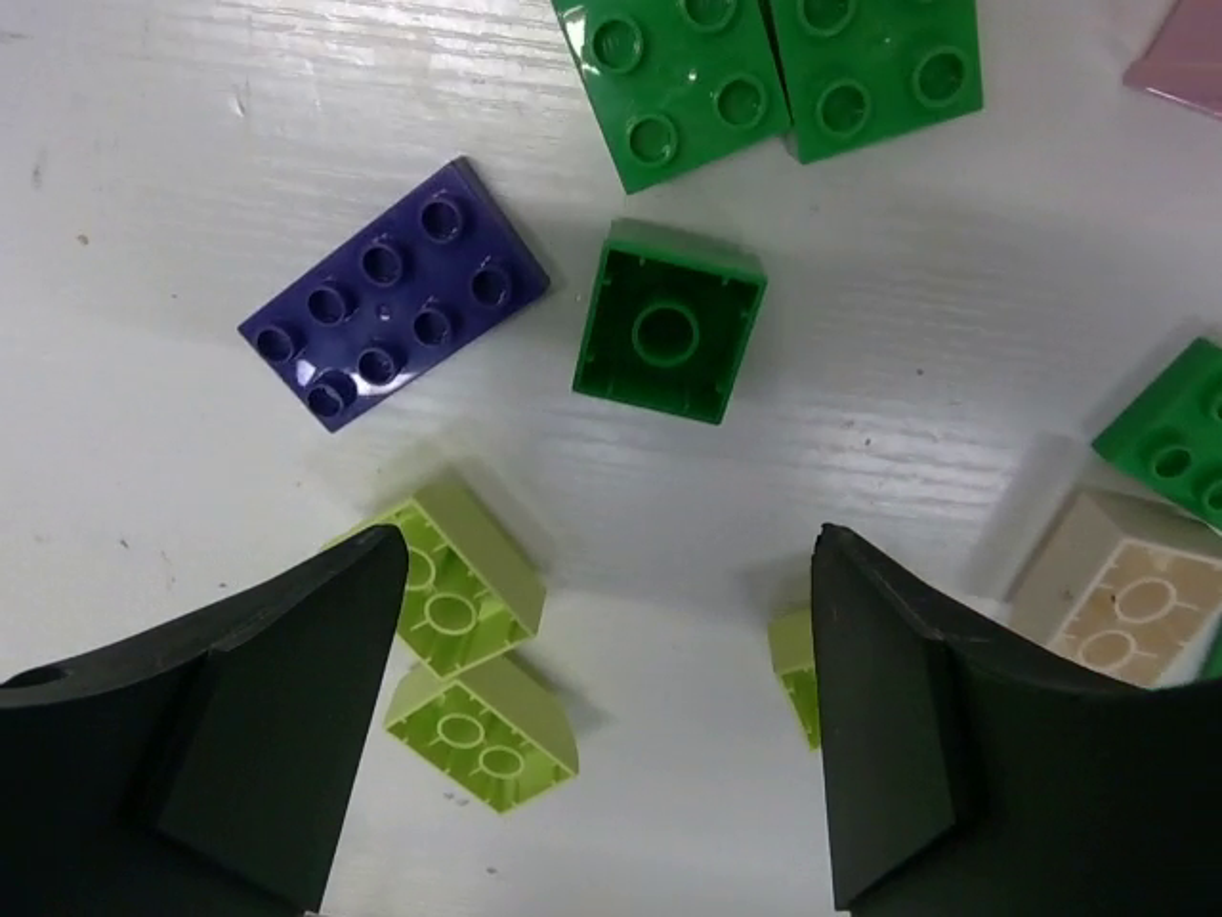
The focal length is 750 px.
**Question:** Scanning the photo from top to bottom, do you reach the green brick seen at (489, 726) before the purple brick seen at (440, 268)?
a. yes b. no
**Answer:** b

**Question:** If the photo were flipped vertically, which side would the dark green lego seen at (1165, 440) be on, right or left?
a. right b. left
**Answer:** a

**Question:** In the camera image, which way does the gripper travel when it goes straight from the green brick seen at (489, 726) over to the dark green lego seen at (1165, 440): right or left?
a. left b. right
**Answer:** b

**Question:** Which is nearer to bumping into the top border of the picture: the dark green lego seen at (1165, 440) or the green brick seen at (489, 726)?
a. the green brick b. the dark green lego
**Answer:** b

